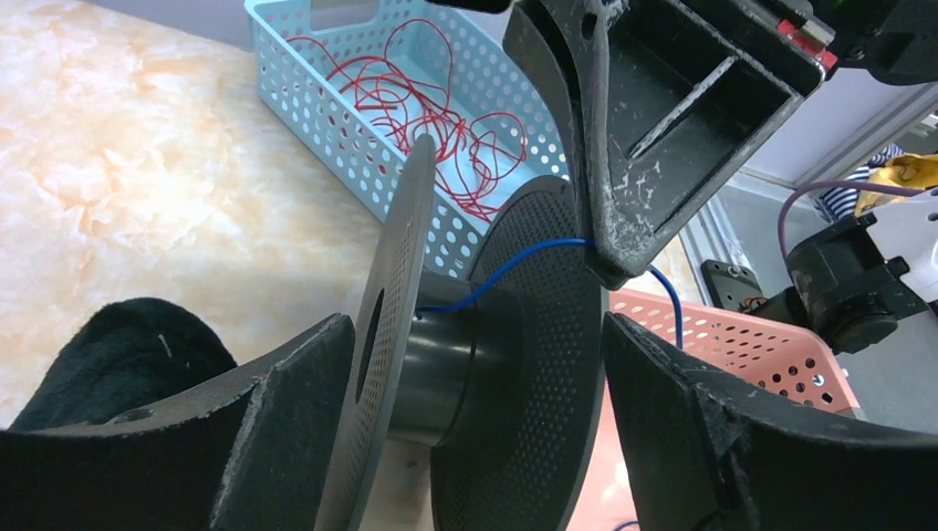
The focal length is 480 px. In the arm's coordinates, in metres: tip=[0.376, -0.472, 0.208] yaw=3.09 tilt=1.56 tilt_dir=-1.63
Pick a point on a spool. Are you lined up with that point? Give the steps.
Spool: pixel (441, 366)
Going straight down, the gripper lands at: (428, 410)
Error right in the picture ≈ 0.001 m
Error up in the picture ≈ 0.014 m
Picture right, in the arm's axes = (cos(yaw), sin(yaw)) = (cos(3.09), sin(3.09)) = (-0.999, 0.052)
Picture up, in the arm's axes = (-sin(yaw), cos(yaw)) = (-0.052, -0.999)
Move = error right × picture right + error up × picture up = 0.001 × (-0.999, 0.052) + 0.014 × (-0.052, -0.999) = (-0.002, -0.014) m
Target = tip + move = (0.376, -0.472) + (-0.002, -0.014) = (0.374, -0.486) m
Length of the move = √((-0.002)² + (-0.014)²) = 0.014 m
Lined up (within 0.02 m)? 0.014 < 0.02, so yes
